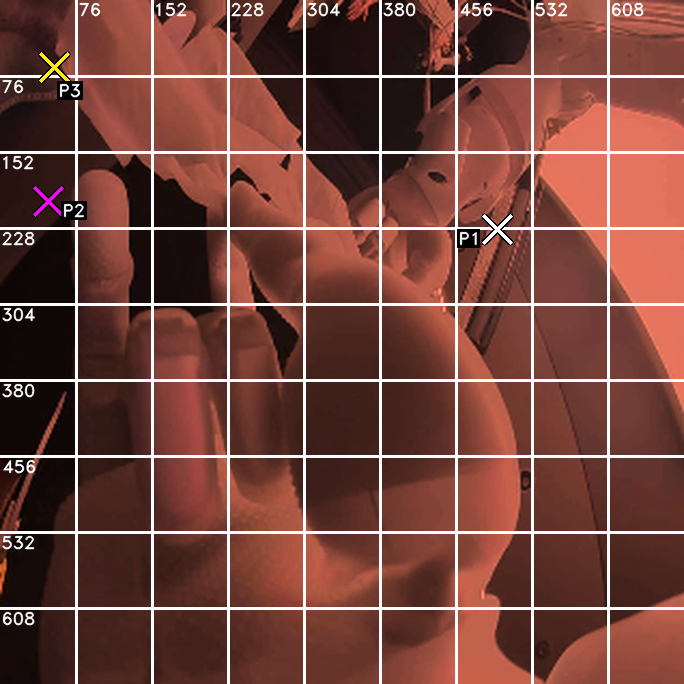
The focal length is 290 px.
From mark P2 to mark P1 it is 879 millimetres.
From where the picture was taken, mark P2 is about 164 millimetres away.
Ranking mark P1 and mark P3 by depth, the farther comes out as mark P1.
